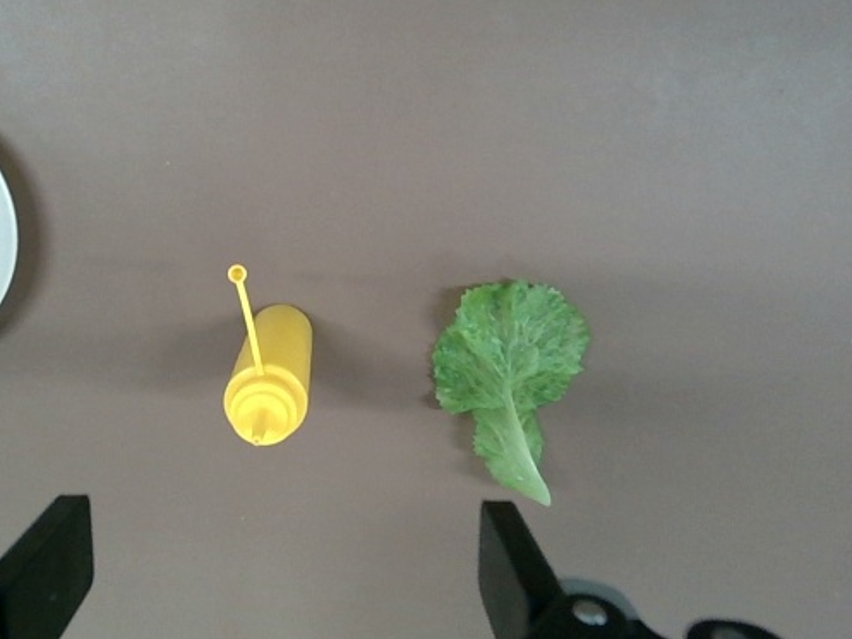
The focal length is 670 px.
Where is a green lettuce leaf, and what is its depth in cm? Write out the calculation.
Pixel: (508, 357)
Edge pixels: (483, 459), (527, 281)
Apparent size = sqrt((527 - 483)**2 + (459 - 281)**2) = 183 px
True size ~ 14.2 cm
Distance = focal length * true size / apparent size = 670 * 14.2 / 183 = 52.0 cm
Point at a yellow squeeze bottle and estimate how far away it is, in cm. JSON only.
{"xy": [271, 374], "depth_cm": 37.5}
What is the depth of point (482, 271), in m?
0.505
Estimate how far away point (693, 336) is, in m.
0.517
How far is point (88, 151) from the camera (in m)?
0.481
